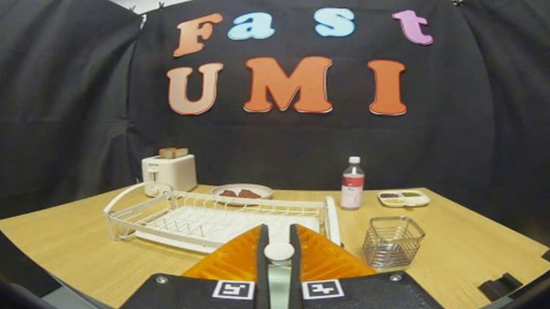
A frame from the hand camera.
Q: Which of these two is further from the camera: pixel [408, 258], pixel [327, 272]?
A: pixel [408, 258]
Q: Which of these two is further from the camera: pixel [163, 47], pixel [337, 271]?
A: pixel [163, 47]
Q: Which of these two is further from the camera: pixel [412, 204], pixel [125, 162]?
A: pixel [125, 162]
